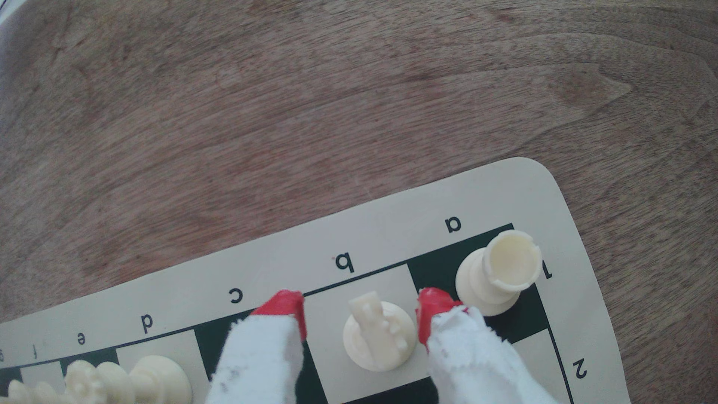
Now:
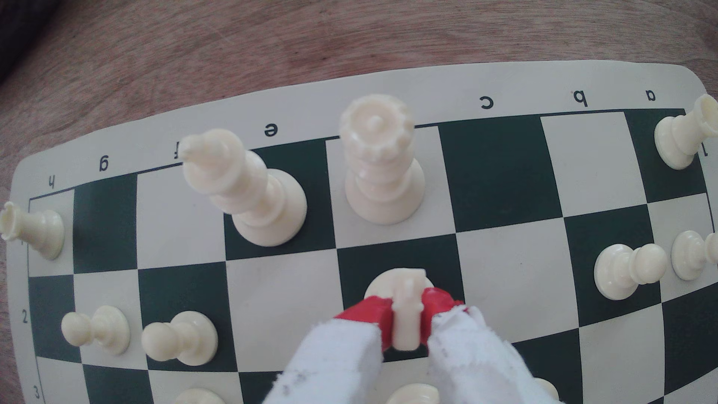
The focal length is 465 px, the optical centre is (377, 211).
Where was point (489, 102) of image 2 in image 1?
[239, 295]
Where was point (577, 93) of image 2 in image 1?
[340, 258]
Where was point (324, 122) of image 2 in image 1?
[112, 330]
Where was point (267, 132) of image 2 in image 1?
[79, 341]
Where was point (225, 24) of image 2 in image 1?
[42, 229]
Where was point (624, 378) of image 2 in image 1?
out of view
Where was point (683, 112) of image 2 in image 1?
[510, 228]
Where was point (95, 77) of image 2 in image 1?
out of view
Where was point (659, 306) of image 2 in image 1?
out of view
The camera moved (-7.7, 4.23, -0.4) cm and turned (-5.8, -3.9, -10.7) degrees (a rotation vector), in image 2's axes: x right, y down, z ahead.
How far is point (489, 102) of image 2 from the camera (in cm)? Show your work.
Match in image 1: (239, 295)
Lens distortion: too large to triangulate
Depth ≈ 15.3 cm
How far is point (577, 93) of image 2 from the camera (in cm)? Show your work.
Match in image 1: (340, 258)
Lens distortion: too large to triangulate
Depth ≈ 15.2 cm
